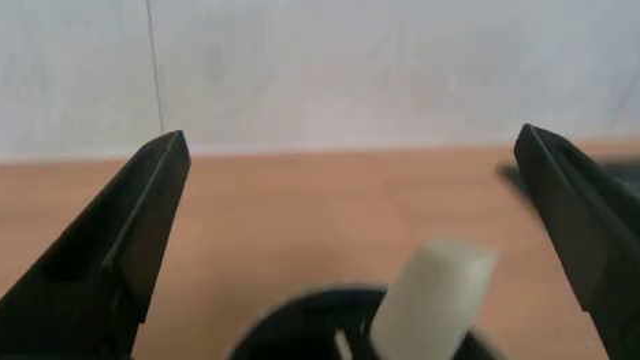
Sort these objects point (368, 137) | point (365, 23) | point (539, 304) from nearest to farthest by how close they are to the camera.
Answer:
point (539, 304)
point (365, 23)
point (368, 137)

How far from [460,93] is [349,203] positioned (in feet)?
0.988

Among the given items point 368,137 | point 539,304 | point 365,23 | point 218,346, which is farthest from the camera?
point 368,137

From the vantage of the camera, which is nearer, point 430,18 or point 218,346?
point 218,346

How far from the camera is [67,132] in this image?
639mm

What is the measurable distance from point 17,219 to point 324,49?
0.445 metres

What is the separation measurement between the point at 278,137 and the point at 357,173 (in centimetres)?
14.5

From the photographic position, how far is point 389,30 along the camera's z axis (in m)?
0.644

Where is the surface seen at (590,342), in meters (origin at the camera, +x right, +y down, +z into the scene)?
(0.287, 0.173, 0.471)

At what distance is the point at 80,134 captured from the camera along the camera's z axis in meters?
0.646

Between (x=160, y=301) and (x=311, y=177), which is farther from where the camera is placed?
(x=311, y=177)

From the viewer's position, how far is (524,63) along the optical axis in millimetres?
735

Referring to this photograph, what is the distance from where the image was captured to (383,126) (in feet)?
2.464

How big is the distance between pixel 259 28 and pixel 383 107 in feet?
0.799

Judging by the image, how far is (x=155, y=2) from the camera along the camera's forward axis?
55.2cm

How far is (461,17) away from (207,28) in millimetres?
373

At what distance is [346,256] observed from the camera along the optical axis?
525mm

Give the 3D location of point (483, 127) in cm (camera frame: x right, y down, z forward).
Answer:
(29.9, -9.6, 80.9)

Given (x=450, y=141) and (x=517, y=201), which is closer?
(x=517, y=201)

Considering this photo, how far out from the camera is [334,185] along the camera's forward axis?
24.99 inches

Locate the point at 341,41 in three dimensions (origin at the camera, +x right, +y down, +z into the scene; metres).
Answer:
(0.030, -0.202, 0.638)

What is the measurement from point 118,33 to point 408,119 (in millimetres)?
464

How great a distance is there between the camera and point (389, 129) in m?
0.757
